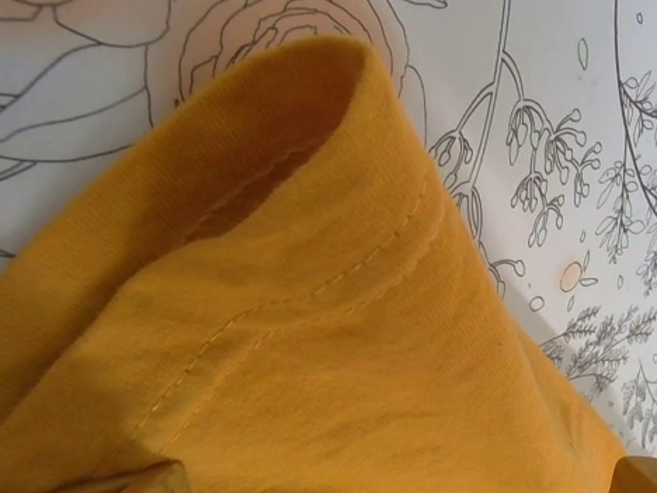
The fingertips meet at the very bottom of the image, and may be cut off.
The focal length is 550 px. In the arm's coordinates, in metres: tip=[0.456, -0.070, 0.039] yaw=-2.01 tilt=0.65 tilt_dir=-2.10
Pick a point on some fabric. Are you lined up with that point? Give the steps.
Fabric: pixel (244, 306)
Where the gripper would land if it went straight down: (351, 439)
Offset right in the image ≈ -0.015 m
Offset up in the image ≈ 0.035 m
Image right, in the arm's axes = (cos(yaw), sin(yaw)) = (cos(-2.01), sin(-2.01)) = (-0.425, -0.905)
Image up, in the arm's axes = (-sin(yaw), cos(yaw)) = (0.905, -0.425)
Move = offset right · image right + offset up · image up = -0.015 · (-0.425, -0.905) + 0.035 · (0.905, -0.425) = (0.038, -0.001) m
Goal = tip + move = (0.456, -0.070) + (0.038, -0.001) = (0.494, -0.071) m
Distance to move = √(0.038² + (-0.001)²) = 0.038 m
Lined up (within 0.02 m)? 0.038 ≥ 0.02, so no
